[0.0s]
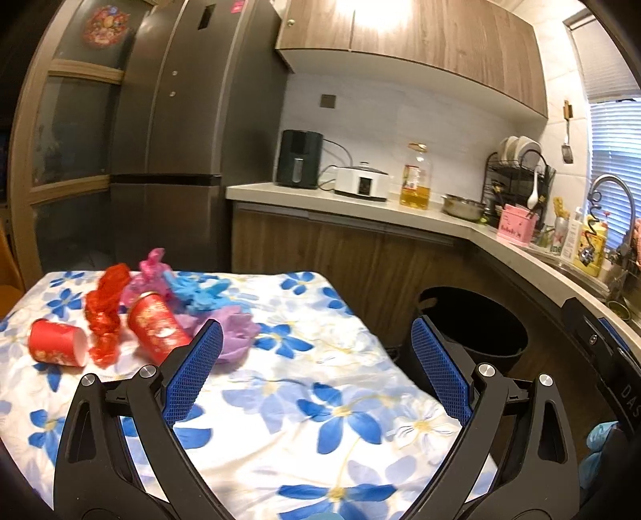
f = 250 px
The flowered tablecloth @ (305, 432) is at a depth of twenty centimetres.
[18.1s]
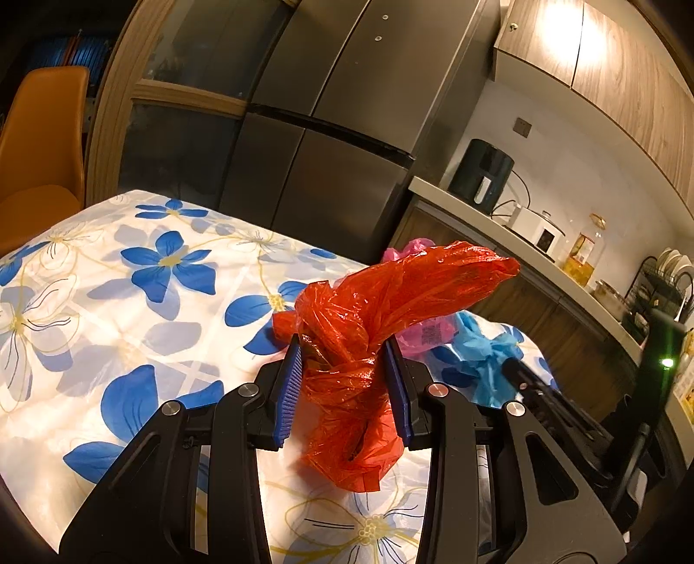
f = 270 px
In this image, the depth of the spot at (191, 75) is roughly sixty-three centimetres.
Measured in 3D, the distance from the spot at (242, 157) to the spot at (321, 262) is eighty-two centimetres.
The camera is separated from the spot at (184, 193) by ninety-five centimetres.
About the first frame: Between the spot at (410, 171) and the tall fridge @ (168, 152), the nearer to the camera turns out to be the tall fridge @ (168, 152).
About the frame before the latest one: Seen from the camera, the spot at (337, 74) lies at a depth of one hundred sixteen centimetres.
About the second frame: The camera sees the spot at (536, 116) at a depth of eighty-nine centimetres.
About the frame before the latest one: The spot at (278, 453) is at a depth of seventeen centimetres.
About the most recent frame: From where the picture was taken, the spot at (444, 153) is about ninety-seven centimetres away.
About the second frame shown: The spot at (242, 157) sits ninety-two centimetres from the camera.
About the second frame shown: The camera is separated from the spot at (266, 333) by nineteen centimetres.
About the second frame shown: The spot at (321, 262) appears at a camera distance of thirty-four centimetres.
